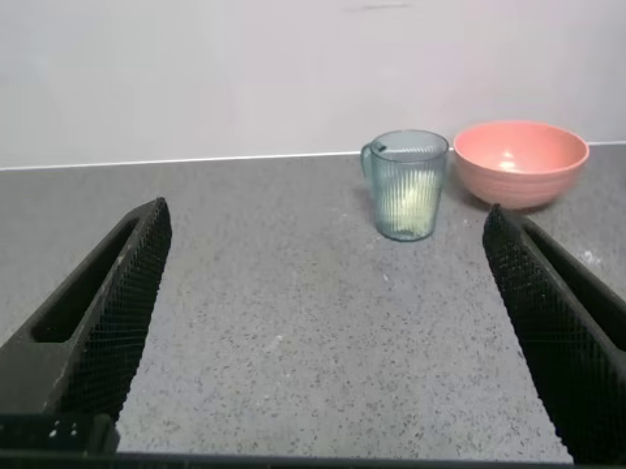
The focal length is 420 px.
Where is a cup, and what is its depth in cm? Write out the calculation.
Pixel: (407, 185)
Edges: (404, 130), (404, 241)
Size in the image = 241 - 130 = 111 px
Actual size: about 13.2 cm
Distance from the camera = focal length * actual size / size in the image = 420 * 13.2 / 111 = 49.9 cm
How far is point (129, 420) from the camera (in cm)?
35.2
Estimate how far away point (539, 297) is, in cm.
9.5
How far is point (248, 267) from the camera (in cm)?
49.9
